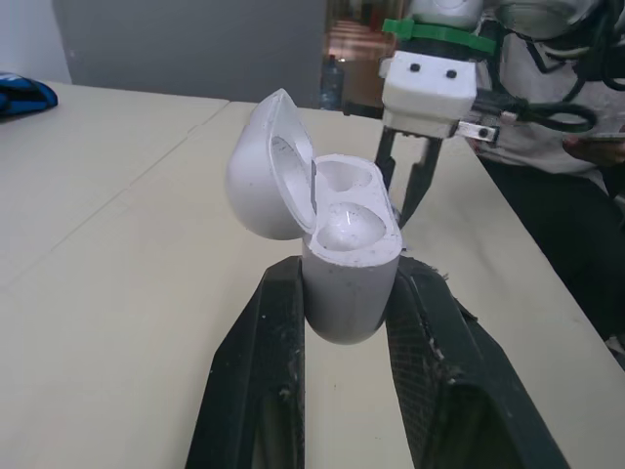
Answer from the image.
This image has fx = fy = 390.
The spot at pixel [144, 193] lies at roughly 37.8cm from the camera.
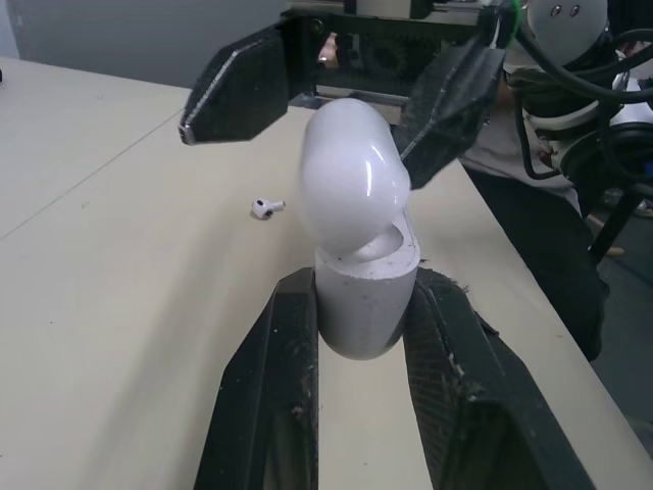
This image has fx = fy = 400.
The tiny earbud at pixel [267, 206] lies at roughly 34.6cm from the camera.
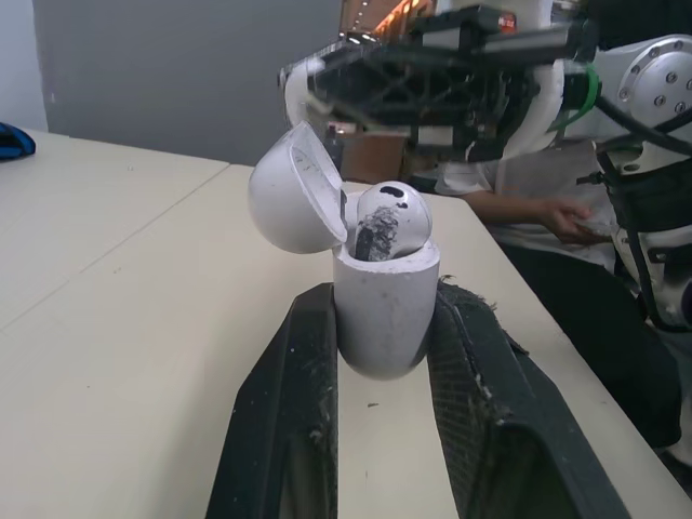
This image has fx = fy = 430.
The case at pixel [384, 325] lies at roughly 7.8cm from the camera.
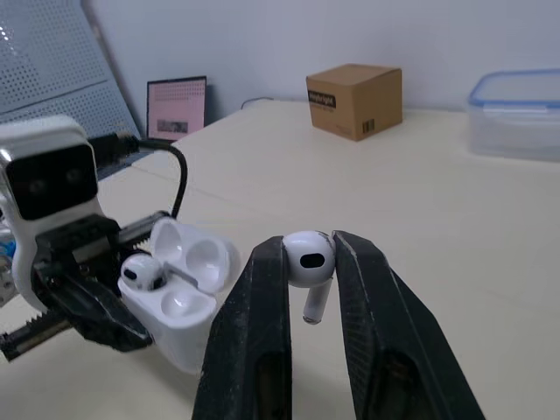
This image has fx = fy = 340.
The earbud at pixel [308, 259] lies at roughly 9.4cm from the camera.
